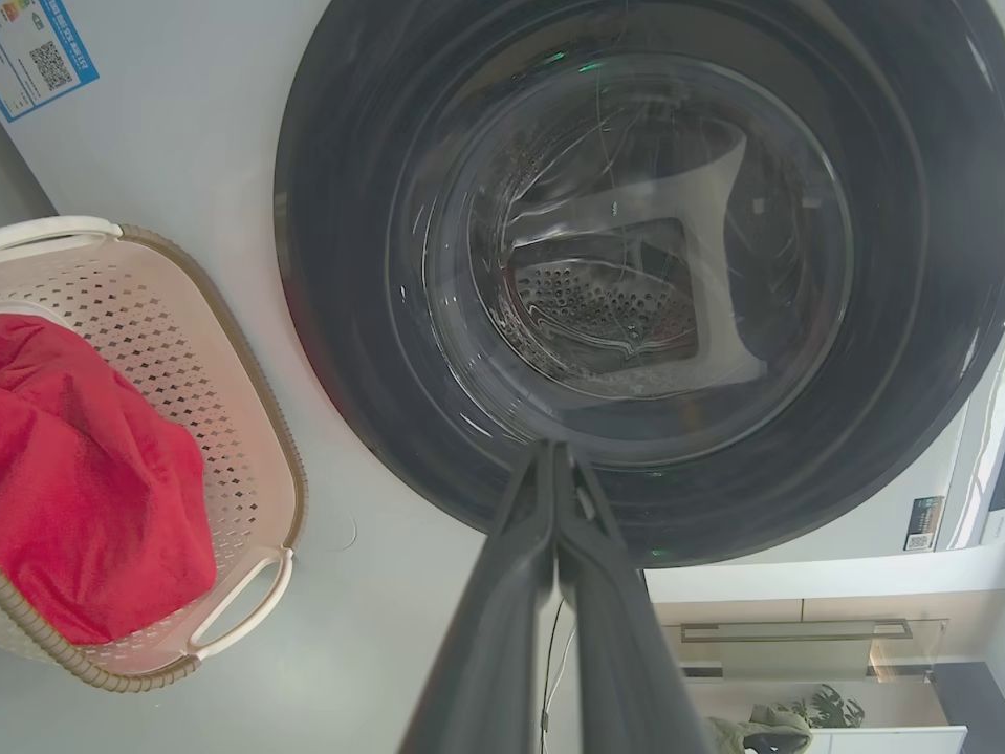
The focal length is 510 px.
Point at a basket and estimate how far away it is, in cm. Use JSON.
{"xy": [75, 264], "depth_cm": 32.1}
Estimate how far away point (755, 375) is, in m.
0.38
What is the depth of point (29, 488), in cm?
30.0
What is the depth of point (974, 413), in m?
0.34
